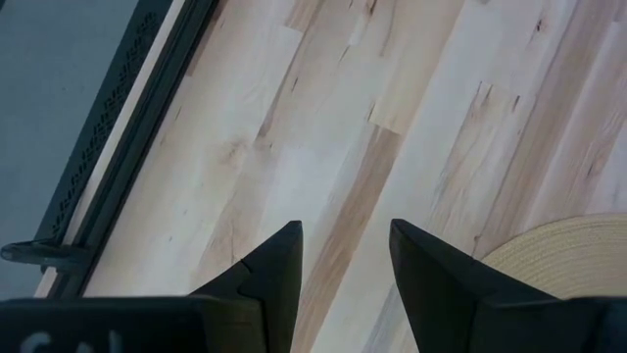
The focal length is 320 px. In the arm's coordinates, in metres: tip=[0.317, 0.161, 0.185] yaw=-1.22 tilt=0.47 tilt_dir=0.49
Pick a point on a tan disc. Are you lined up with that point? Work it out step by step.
Tan disc: pixel (564, 258)
Going straight down, the gripper lands at: (342, 223)
Gap right in the image ≈ 0.200 m
Gap up in the image ≈ -0.032 m
Image right, in the arm's axes = (cos(yaw), sin(yaw)) = (cos(-1.22), sin(-1.22)) = (0.344, -0.939)
Image up, in the arm's axes = (-sin(yaw), cos(yaw)) = (0.939, 0.344)
Move = gap right × image right + gap up × image up = 0.200 × (0.344, -0.939) + (-0.032) × (0.939, 0.344) = (0.039, -0.199) m
Target = tip + move = (0.317, 0.161) + (0.039, -0.199) = (0.356, -0.038) m
Length of the move = √(0.039² + (-0.199)²) = 0.203 m
Lined up (within 0.02 m)? 0.203 ≥ 0.02, so no
